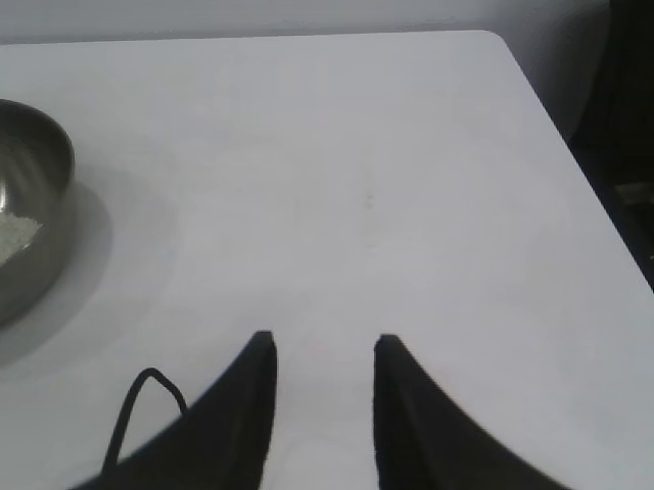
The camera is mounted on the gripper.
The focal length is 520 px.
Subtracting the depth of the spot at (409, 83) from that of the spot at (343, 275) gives -14.4 cm.
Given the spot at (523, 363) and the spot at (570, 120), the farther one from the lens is the spot at (570, 120).
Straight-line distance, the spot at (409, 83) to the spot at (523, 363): 28.3 cm.
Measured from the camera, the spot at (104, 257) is 34.9 cm away.
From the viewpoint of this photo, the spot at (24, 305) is 30.7 cm away.
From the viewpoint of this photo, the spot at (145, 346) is 30.7 cm away.
